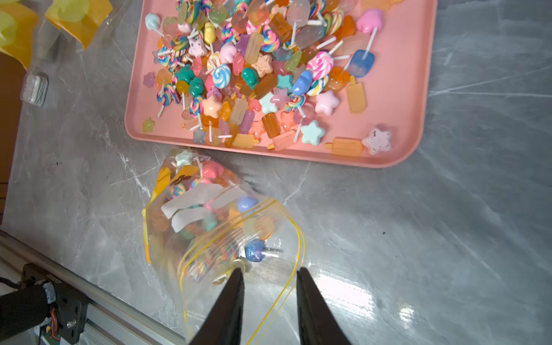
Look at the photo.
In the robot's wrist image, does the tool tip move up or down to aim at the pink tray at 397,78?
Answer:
up
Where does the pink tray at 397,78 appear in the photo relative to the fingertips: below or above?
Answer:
above
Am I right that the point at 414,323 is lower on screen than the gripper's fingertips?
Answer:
yes
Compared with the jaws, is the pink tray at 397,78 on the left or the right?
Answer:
right
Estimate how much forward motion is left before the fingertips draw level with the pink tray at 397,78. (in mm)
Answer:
roughly 134 millimeters
